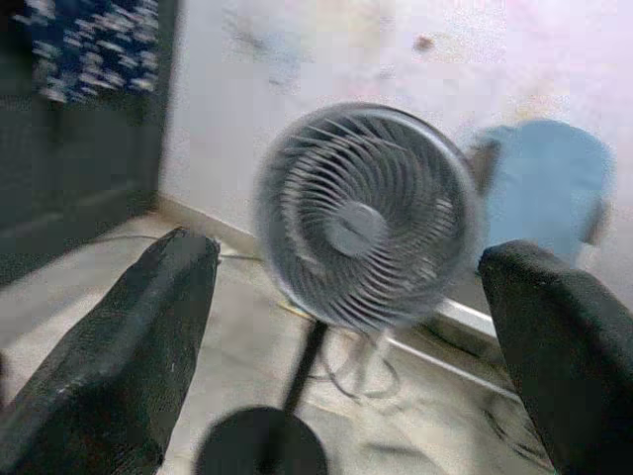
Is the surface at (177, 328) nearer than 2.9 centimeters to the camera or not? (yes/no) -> No
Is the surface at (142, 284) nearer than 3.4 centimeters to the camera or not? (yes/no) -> No
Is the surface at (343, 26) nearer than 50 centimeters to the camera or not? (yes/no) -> No
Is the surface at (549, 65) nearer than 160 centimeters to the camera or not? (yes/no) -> Yes
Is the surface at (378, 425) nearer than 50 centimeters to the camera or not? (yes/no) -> No
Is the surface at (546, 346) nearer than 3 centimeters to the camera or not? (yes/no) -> No
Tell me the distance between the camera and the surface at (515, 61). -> 97.6 centimeters
